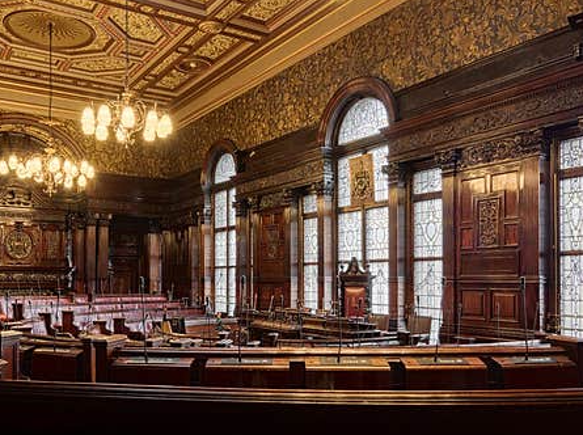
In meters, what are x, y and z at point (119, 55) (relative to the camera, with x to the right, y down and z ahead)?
(-3.76, -3.53, 12.91)

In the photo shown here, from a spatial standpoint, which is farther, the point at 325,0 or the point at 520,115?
the point at 325,0

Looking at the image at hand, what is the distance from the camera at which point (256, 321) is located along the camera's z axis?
31.2ft

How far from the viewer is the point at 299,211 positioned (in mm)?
11350

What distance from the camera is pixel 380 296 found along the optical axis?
31.3 ft

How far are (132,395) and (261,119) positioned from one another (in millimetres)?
10477

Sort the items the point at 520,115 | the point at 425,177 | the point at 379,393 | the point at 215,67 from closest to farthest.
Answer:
the point at 379,393 < the point at 520,115 < the point at 425,177 < the point at 215,67

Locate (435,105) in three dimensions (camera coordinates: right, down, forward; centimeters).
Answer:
(191, -151, 824)

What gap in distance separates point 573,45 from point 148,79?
9733mm

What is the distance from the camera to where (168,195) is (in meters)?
15.9

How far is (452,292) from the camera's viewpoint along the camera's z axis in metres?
8.03

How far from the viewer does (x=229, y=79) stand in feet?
43.3

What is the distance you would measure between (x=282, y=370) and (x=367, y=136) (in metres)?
6.56

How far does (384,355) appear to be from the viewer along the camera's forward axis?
4249 mm

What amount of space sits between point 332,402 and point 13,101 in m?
14.2

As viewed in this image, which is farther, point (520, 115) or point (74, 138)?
point (74, 138)

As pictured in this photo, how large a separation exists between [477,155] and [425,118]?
36.7 inches

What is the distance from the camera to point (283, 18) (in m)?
10.4

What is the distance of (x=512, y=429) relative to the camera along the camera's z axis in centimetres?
212

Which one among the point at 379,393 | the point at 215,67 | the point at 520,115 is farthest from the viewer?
the point at 215,67

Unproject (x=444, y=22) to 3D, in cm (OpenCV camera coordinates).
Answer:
(204, -262, 815)

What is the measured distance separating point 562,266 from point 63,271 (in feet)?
37.4

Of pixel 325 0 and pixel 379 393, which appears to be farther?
pixel 325 0
